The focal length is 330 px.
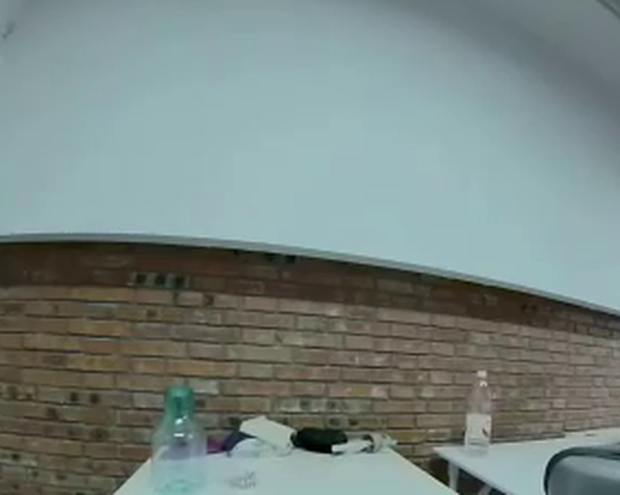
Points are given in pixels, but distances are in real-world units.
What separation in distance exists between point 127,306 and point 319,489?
86.1cm

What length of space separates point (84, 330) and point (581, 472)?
1.301 m

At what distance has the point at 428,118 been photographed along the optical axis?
1381mm

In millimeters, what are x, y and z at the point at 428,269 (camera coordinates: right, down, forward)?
(431, 65, 1175)

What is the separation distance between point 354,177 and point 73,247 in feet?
3.322

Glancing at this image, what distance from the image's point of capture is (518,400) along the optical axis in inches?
47.34

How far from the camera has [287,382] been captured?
3.514 ft

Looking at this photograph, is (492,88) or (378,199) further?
(492,88)

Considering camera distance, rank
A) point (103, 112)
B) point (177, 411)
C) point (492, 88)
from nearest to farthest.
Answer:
point (177, 411)
point (103, 112)
point (492, 88)

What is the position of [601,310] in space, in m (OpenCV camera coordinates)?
(1.538, 0.223, 1.352)

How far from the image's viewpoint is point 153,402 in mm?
983

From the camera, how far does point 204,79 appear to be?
1.234 m

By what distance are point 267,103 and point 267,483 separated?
1225 mm

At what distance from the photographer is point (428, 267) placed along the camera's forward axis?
116.2cm

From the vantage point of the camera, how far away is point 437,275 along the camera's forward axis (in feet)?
4.313

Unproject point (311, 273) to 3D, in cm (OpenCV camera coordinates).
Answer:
(0.3, 9.3, 121.8)

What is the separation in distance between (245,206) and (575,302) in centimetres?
152.2

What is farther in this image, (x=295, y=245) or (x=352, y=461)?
(x=295, y=245)

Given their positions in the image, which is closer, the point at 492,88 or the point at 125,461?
the point at 125,461

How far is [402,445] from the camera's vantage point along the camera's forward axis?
1052mm

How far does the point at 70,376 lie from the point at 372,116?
1.420 metres

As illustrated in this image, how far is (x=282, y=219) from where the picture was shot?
111.2 centimetres

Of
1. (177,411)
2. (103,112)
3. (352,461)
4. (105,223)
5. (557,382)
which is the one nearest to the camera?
(177,411)
